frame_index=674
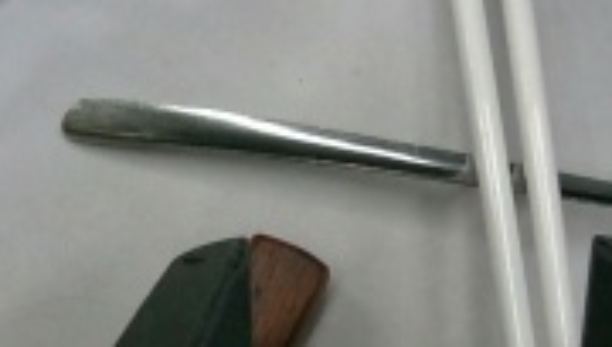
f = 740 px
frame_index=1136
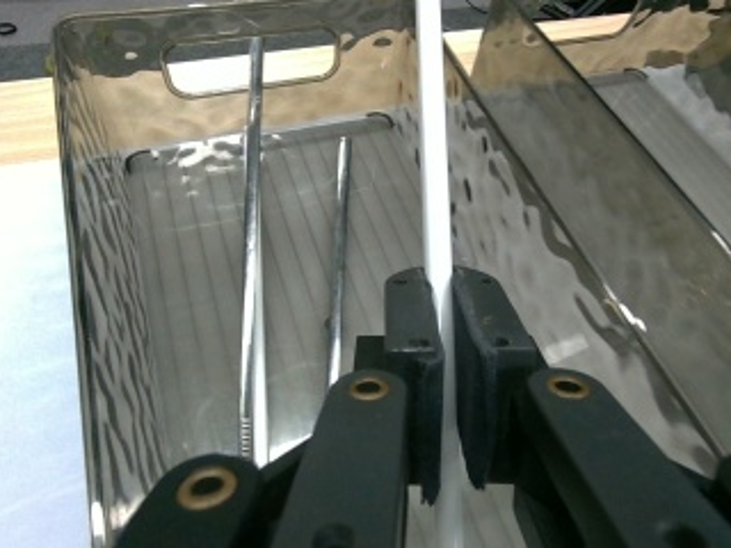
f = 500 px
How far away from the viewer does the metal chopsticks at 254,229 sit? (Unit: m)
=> 0.242m
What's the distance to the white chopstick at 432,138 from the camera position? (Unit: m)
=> 0.112m
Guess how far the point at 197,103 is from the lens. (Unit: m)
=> 0.258m
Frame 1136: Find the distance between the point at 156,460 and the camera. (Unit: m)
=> 0.172m
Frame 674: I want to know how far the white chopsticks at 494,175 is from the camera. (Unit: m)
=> 0.152m
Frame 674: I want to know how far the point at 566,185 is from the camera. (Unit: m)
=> 0.149m
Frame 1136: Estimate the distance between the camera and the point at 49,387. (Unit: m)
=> 0.201m
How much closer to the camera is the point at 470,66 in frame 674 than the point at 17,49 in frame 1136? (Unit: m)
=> 1.178m
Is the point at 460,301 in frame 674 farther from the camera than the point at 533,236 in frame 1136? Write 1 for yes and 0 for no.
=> 0
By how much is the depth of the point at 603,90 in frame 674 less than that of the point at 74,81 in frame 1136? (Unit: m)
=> 0.035m
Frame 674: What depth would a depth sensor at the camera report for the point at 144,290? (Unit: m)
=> 0.140m
